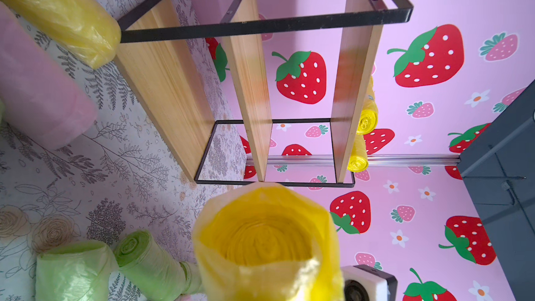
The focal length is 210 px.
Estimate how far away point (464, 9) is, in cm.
47.1
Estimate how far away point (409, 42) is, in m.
0.54
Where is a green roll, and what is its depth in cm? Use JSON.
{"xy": [73, 269], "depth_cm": 19.8}
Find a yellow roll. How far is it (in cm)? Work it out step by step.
Pixel: (358, 157)
Edges: (356, 171), (364, 140)
Apparent size = sqrt((364 - 356)**2 + (171 - 140)**2) = 32 px
True size ~ 6.2 cm
Distance = focal length * true size / apparent size = 210 * 6.2 / 32 = 40.7 cm
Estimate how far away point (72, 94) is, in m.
0.19
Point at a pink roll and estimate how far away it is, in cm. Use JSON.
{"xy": [50, 110], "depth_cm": 17.6}
